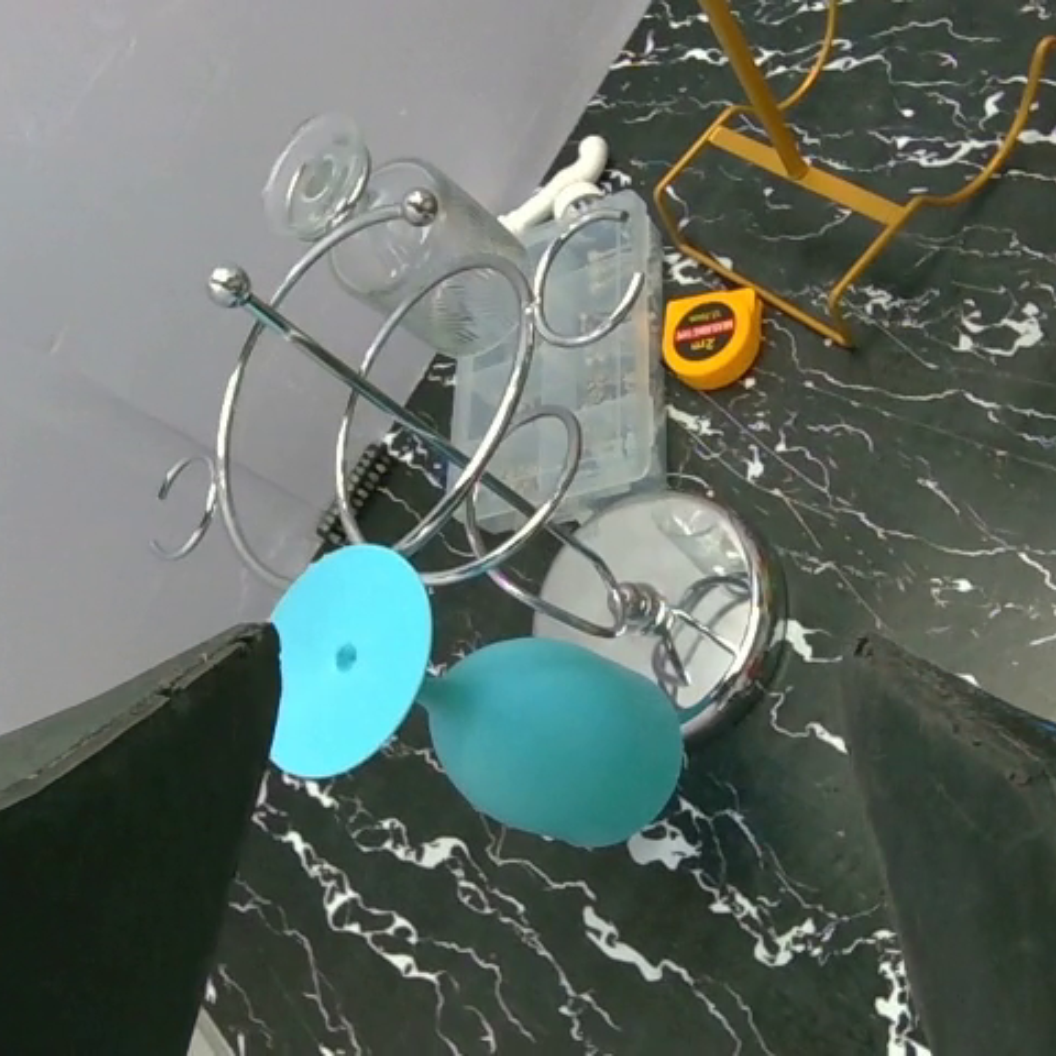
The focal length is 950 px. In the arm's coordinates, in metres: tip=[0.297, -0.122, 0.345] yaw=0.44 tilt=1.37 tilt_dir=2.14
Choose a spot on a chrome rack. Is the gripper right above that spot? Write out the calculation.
Chrome rack: at (705, 577)
Going straight down, the gripper lands at: (957, 870)
Offset right in the picture ≈ -0.100 m
Offset up in the picture ≈ 0.152 m
Picture right, in the arm's axes = (cos(yaw), sin(yaw)) = (cos(0.44), sin(0.44)) = (0.905, 0.426)
Picture up, in the arm's axes = (-sin(yaw), cos(yaw)) = (-0.426, 0.905)
Move = offset right × picture right + offset up × picture up = -0.100 × (0.905, 0.426) + 0.152 × (-0.426, 0.905) = (-0.155, 0.095) m
Goal = tip + move = (0.297, -0.122) + (-0.155, 0.095) = (0.142, -0.027) m
Distance to move = √((-0.155)² + 0.095²) = 0.182 m
Lined up (within 0.02 m)? 0.182 ≥ 0.02, so no
